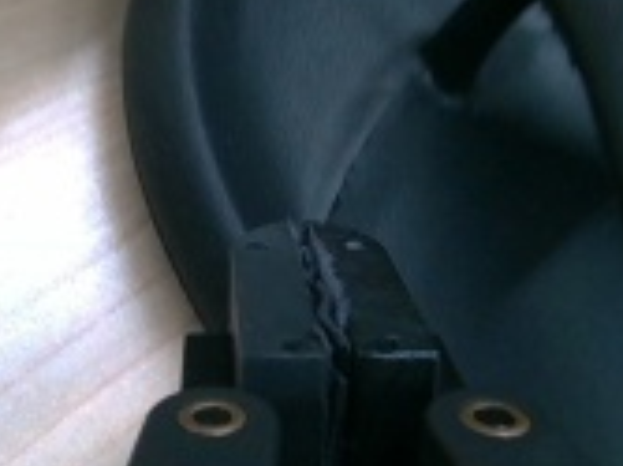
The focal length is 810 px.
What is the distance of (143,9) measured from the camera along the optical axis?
0.462 ft

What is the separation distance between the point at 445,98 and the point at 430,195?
2.1cm

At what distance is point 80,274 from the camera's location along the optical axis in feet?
0.437

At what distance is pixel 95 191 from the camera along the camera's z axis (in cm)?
14.0

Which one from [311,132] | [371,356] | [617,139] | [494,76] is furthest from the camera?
[494,76]

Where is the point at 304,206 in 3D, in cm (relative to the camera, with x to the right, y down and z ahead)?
(-0.2, -0.4, 13.5)

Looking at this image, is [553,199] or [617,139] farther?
[553,199]

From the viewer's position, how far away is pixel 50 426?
0.401ft

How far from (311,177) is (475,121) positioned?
40 mm

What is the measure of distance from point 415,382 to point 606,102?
0.060 metres

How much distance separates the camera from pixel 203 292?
133mm

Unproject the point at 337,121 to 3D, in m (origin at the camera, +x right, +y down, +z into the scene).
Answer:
(0.004, -0.020, 0.147)

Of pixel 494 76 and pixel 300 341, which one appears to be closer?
pixel 300 341

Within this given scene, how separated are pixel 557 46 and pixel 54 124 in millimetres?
101

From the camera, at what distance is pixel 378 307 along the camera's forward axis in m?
0.089

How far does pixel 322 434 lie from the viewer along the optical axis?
0.266ft

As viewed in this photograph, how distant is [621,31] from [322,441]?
79 millimetres

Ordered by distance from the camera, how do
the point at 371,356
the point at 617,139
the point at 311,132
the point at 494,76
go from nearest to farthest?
the point at 371,356 → the point at 617,139 → the point at 311,132 → the point at 494,76

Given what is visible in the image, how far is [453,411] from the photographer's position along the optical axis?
0.252 ft

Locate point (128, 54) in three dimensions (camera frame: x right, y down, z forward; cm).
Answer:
(-3.2, -3.1, 13.9)

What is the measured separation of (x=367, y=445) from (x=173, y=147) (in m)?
0.065

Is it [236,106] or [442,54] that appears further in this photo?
[442,54]

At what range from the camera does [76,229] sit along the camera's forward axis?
136 mm
